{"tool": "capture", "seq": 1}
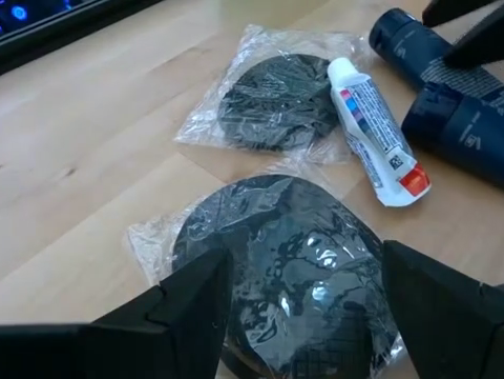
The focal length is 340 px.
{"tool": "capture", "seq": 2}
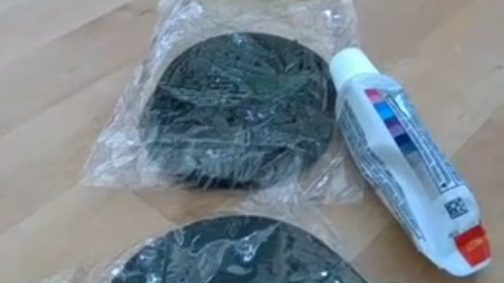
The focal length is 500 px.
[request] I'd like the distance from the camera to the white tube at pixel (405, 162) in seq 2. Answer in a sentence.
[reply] From the look of it, the white tube at pixel (405, 162) in seq 2 is 14.2 centimetres from the camera.
